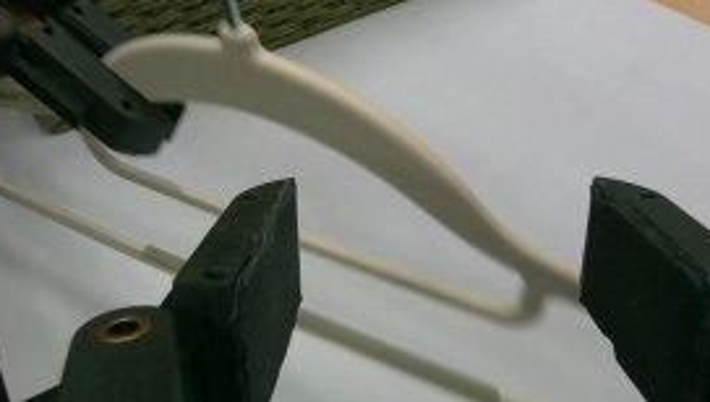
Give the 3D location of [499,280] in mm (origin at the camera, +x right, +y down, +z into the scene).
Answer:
(70, 38, 269)

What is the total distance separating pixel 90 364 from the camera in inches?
2.49

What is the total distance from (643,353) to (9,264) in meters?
0.303

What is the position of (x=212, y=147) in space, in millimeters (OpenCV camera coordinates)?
(-84, -32, 346)

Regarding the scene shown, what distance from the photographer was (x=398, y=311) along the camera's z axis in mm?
261

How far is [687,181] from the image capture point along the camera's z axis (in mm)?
304

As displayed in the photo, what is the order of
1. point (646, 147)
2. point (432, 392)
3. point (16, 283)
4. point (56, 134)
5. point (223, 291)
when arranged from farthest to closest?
point (56, 134) > point (646, 147) > point (16, 283) > point (432, 392) > point (223, 291)

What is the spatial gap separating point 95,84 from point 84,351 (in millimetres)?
103

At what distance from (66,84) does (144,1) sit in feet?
0.705

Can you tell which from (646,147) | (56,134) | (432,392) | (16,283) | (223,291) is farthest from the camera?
(56,134)

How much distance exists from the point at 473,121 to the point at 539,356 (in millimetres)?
159

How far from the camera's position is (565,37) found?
409 mm

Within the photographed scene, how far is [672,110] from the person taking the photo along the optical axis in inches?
13.59

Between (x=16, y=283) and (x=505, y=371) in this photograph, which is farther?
(x=16, y=283)

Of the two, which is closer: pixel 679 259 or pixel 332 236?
pixel 679 259

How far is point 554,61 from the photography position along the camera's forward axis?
1.277 feet

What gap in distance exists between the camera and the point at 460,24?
42.7 centimetres

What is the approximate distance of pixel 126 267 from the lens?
290 mm

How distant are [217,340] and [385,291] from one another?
0.657 ft

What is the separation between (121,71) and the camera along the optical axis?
152 millimetres

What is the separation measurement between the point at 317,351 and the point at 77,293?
0.399 feet

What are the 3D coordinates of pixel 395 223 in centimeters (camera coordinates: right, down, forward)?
(2.2, 1.1, 29.8)

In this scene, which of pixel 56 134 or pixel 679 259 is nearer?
pixel 679 259
